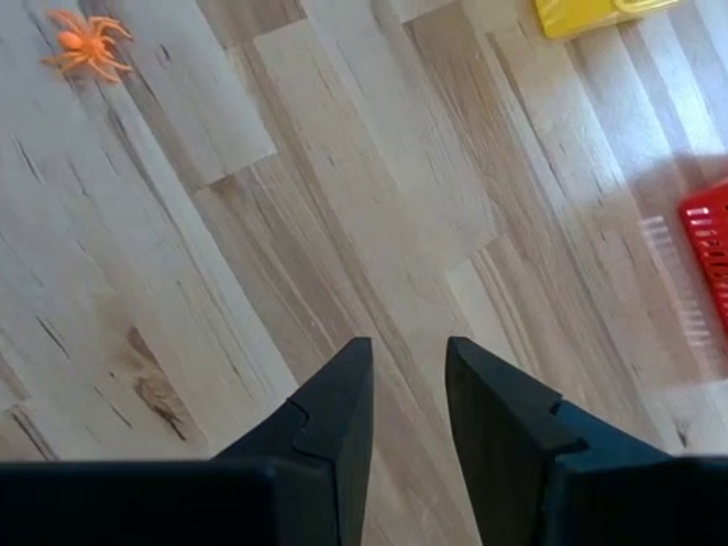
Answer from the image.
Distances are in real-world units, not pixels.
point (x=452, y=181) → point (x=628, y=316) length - 13.5 cm
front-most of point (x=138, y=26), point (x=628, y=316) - point (x=138, y=26)
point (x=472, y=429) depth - 8.7 cm
